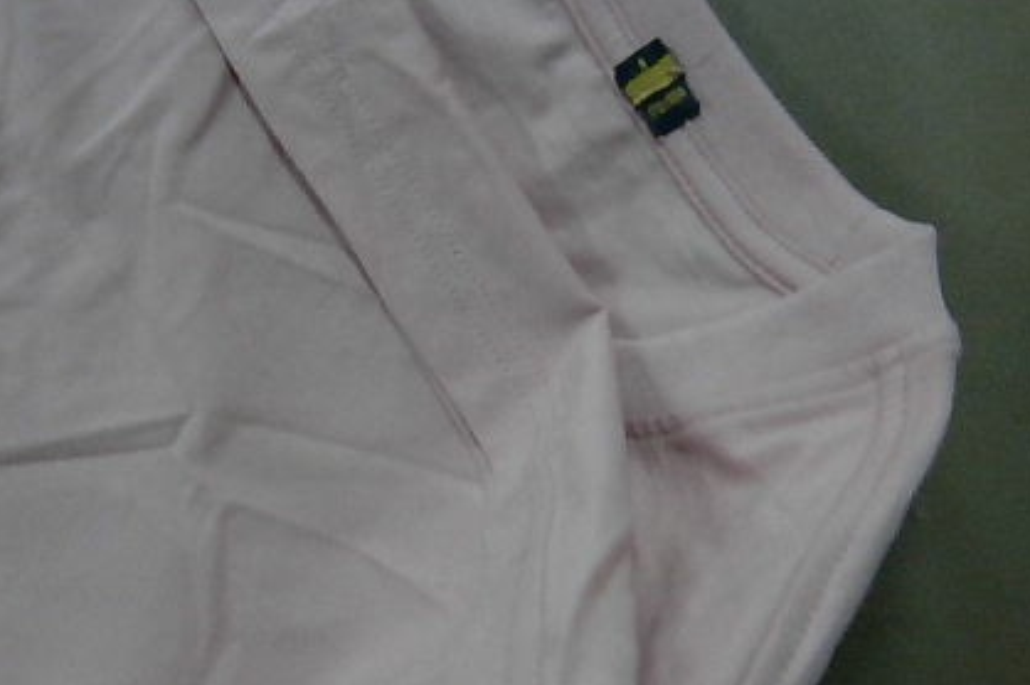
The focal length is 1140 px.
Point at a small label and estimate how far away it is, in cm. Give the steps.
Location: (654, 82)
Opposite edges: (634, 52), (682, 124)
Apparent size = sqrt((682 - 634)**2 + (124 - 52)**2) = 87 px
Real size ~ 1.8 cm
Depth = focal length * real size / apparent size = 1140 * 1.8 / 87 = 23.6 cm
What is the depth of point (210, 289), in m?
0.256
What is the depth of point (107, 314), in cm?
26.0
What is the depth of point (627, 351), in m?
0.237
